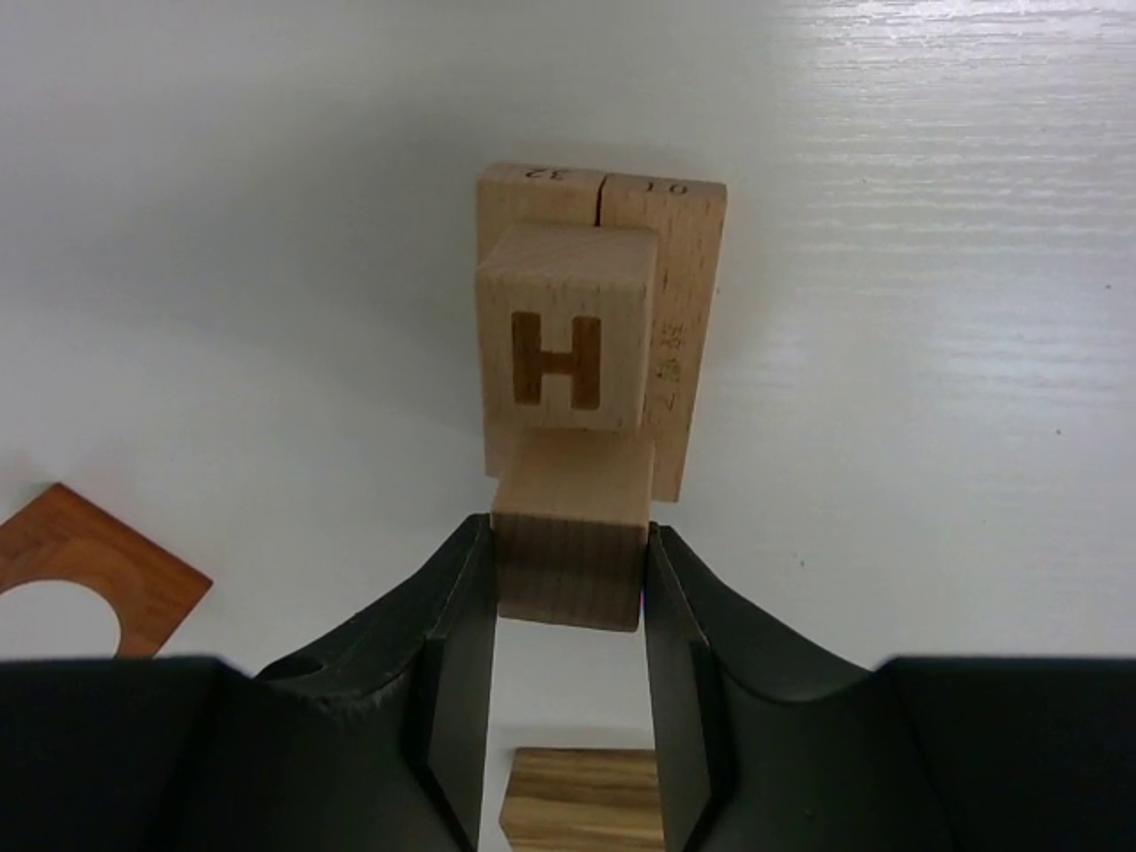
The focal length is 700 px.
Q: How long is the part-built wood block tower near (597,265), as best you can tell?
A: Roughly 3.6 in
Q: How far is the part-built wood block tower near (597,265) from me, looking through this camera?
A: Roughly 4.7 in
